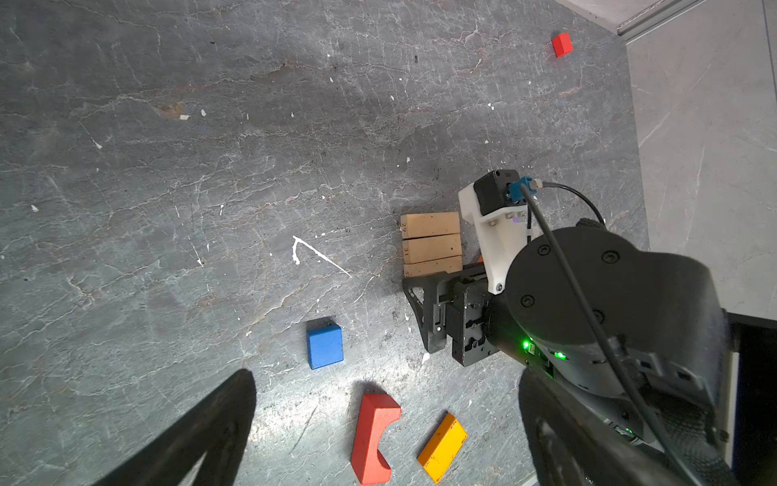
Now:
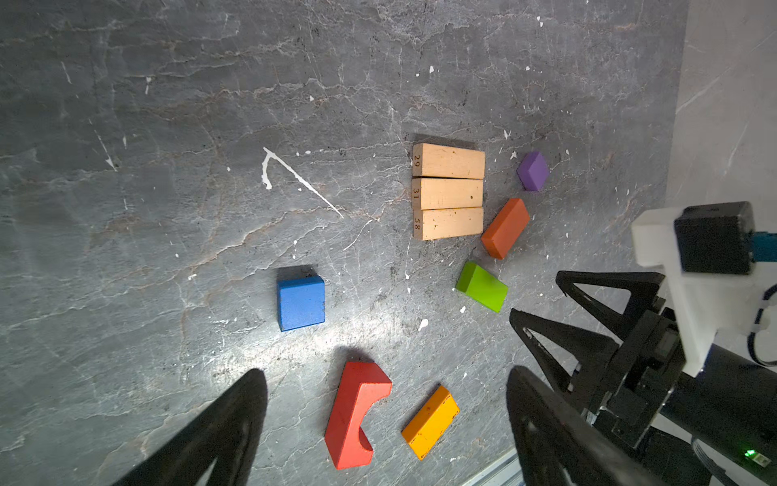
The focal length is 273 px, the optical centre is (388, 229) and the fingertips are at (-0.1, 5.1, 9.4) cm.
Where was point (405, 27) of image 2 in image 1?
[385, 136]
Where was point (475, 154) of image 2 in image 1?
[450, 215]
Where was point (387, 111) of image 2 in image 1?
[378, 195]
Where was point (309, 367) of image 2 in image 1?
[334, 400]
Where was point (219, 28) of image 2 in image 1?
[263, 166]
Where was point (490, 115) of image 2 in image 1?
[460, 182]
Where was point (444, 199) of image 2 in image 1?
[428, 253]
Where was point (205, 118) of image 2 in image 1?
[255, 223]
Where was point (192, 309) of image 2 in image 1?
[249, 357]
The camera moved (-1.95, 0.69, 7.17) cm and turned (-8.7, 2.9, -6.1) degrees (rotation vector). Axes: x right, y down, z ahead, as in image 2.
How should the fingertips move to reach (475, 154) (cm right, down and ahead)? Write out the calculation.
Same point in image 1: (450, 215)
Lens distortion: small
Corrected for the turn = (450, 215) rotated by (8.7, -2.9, 6.1) degrees = (440, 179)
Parallax in x = 440 − 475 = -35 px
Pixels from centre = 440 − 388 = 52 px
Depth = (focal length × move right − pixels from centre × move ahead) / parallax = (273 × (-1.95) − 52 × 7.17) / (-35) = (-532.35 − 372.84) / (-35) = -905.19 / (-35) = 25.9 cm
Right of the camera ≈ 8.2 cm
Down from the camera ≈ -6.6 cm
Offset = (right, down, depth) − fingertips = (8.2, -6.6, 25.9) − (-0.1, 5.1, 9.4) = (8.3, -11.7, 16.5) cm
Would closing now pinch that exact spot? no
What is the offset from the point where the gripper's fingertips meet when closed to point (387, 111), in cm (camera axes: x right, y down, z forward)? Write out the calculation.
Same point in image 1: (378, 195)
Lens distortion: small, but non-square pixels can throw off triangulation
Depth by eye ≈ 22.0 cm
Right of the camera ≈ -0.1 cm
Down from the camera ≈ -8.9 cm
Offset = (right, down, depth) − fingertips = (-0.1, -8.9, 22.0) − (-0.1, 5.1, 9.4) = (0.0, -14.0, 12.6) cm
Would closing now pinch that exact spot? no
